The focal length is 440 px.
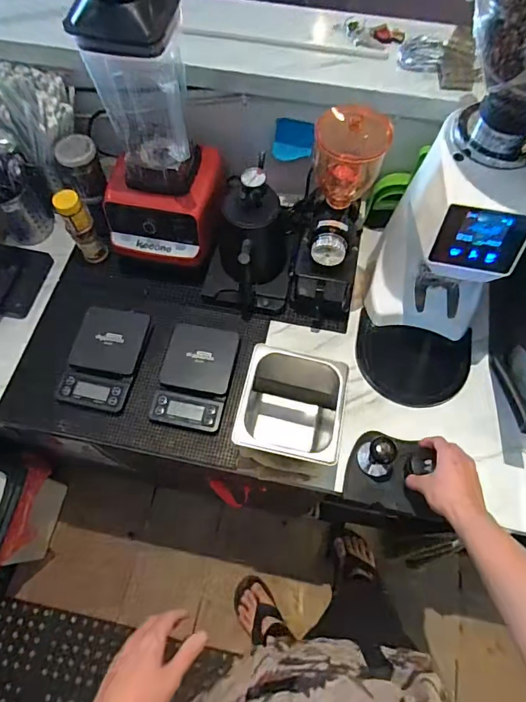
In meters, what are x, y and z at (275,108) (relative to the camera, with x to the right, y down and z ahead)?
(0.022, -0.429, 0.771)

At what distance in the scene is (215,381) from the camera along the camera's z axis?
2.544 feet

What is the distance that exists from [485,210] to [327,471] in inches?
17.84

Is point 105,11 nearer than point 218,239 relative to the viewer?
Yes

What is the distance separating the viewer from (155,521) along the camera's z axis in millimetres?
1398

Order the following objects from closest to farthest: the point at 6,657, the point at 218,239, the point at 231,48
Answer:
the point at 231,48, the point at 218,239, the point at 6,657

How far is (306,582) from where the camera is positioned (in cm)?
131.9

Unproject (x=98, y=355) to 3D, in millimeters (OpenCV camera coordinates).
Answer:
(-301, 9, 795)

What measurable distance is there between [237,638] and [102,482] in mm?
623

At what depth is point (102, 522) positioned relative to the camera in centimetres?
140.8

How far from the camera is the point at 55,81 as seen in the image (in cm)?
75.0

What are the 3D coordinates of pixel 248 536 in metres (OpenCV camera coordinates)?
(-0.044, 0.566, 1.329)

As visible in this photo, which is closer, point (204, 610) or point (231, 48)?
point (231, 48)

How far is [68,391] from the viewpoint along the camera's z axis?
772 millimetres

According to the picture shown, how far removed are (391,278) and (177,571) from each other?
108.8cm

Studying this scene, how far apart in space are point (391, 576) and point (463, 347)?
66.0cm

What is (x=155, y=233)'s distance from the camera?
30.88 inches

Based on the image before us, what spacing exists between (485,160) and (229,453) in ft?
1.876

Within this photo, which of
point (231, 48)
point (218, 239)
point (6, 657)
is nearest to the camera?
point (231, 48)

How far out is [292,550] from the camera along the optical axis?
1.331 metres

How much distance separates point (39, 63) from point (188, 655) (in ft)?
3.093

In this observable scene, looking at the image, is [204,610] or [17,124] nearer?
[17,124]

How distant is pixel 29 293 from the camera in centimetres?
86.4
